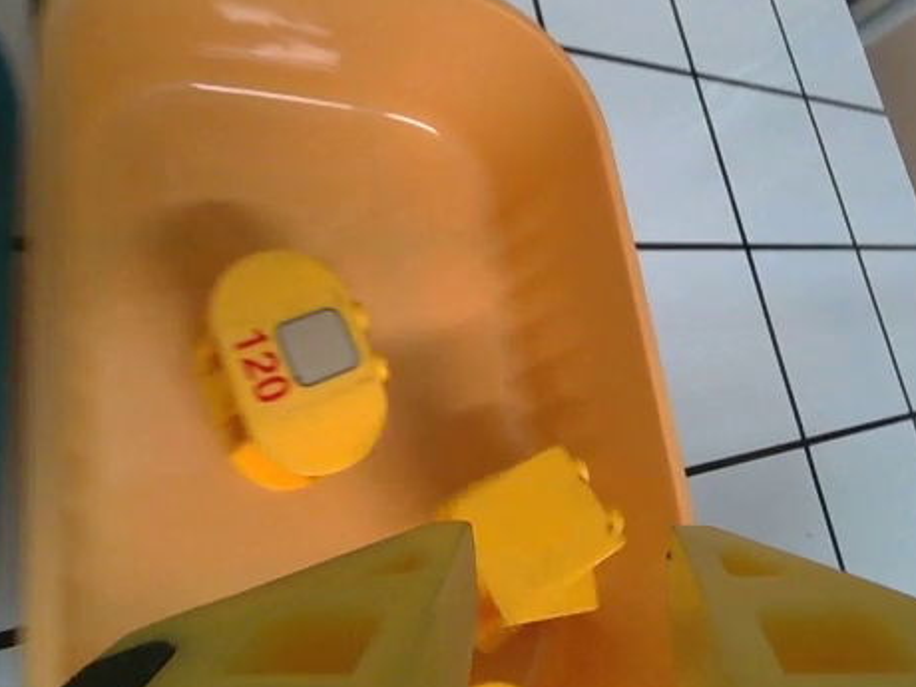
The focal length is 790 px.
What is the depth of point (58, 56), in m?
0.17
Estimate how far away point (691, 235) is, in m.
0.38
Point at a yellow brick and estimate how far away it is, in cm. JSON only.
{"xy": [532, 534], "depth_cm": 19.7}
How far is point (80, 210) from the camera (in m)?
0.22
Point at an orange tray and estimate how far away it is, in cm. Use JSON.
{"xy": [126, 92], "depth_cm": 22.9}
